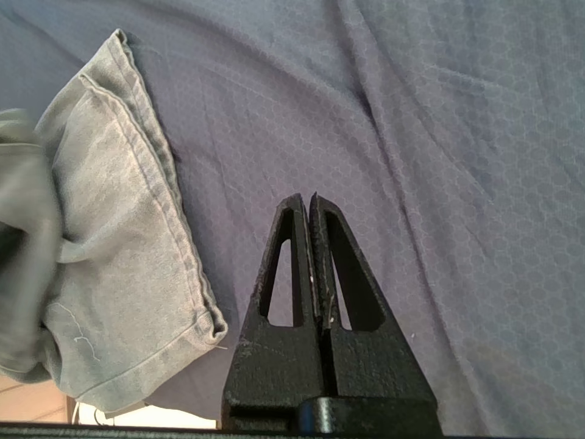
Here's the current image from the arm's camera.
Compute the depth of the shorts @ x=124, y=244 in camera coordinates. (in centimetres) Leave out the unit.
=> 35.6
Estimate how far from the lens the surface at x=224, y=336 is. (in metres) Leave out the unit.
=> 0.327
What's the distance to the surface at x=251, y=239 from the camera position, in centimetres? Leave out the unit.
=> 31.0
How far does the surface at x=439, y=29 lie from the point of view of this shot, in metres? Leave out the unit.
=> 0.243
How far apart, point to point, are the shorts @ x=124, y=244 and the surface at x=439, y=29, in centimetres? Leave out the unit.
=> 30.3
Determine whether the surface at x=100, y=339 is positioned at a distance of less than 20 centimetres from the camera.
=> no
